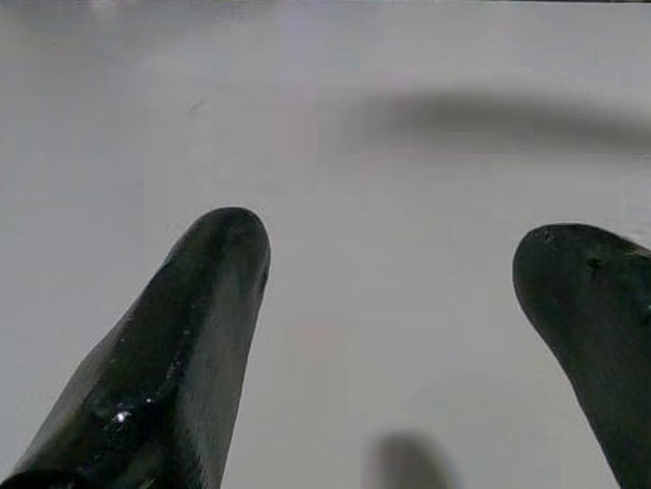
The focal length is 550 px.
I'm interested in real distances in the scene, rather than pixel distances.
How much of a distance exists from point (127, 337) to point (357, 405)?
0.09 metres

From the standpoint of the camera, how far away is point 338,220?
22.0cm

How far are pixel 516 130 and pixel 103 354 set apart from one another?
0.28 meters

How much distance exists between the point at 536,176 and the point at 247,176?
13.5cm

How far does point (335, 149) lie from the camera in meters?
0.28

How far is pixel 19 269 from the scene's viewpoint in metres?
0.20

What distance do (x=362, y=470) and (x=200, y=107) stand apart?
0.904ft

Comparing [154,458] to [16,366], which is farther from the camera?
[16,366]

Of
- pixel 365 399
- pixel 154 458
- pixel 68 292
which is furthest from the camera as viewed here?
pixel 68 292

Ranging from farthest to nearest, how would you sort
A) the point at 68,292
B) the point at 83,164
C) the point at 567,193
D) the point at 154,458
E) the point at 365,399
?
1. the point at 83,164
2. the point at 567,193
3. the point at 68,292
4. the point at 365,399
5. the point at 154,458

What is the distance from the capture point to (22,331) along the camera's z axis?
0.568 ft

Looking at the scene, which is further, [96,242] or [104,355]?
[96,242]

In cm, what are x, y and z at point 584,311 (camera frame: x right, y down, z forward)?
(3.8, 1.0, 8.0)

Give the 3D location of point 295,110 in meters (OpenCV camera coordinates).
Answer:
(-0.019, -0.083, 0.337)

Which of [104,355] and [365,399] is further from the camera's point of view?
[365,399]

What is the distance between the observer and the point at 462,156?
10.63 inches

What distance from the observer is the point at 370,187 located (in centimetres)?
24.4

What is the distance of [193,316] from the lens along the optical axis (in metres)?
0.07

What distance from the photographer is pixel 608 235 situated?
8.1 cm

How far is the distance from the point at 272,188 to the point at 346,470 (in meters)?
0.15

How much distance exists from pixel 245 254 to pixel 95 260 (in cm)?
13.5

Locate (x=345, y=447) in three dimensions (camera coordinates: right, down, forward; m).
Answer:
(0.005, 0.048, 0.132)

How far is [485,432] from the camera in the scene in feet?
0.43
